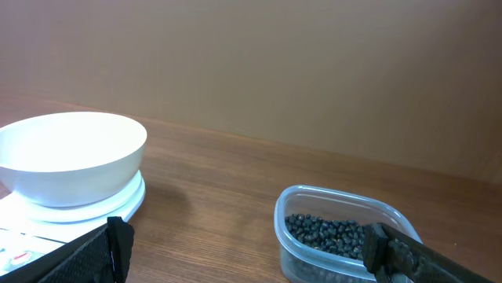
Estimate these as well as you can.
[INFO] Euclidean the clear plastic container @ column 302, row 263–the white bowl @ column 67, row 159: 35 centimeters
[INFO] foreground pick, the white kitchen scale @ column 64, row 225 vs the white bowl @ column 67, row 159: The white kitchen scale
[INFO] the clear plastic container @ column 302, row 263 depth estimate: 26 centimeters
